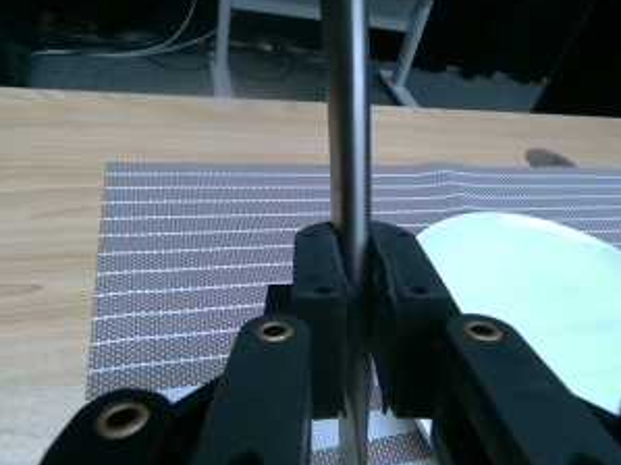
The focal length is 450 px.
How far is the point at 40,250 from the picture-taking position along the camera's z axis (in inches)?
8.49

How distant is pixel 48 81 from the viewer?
56.03 inches

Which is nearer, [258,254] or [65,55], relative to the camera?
[258,254]

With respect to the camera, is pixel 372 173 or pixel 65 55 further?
pixel 65 55

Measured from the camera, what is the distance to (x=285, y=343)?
6.8 centimetres

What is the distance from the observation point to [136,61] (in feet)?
5.339

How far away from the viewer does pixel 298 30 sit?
6.375ft

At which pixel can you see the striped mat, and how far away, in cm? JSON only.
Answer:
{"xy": [200, 245], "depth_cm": 23.8}

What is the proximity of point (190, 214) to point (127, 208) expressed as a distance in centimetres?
3.4

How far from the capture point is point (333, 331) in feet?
0.254

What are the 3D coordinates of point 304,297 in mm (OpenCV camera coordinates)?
(-1, 11, 77)

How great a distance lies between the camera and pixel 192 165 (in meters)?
0.285

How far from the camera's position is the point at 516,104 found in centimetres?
204.8

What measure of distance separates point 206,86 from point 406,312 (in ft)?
5.421

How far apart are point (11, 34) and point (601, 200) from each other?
57.87 inches

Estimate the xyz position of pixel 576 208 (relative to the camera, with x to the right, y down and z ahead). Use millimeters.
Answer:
(199, -18, 339)

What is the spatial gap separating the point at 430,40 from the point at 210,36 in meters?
0.951

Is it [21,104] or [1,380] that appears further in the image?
[21,104]
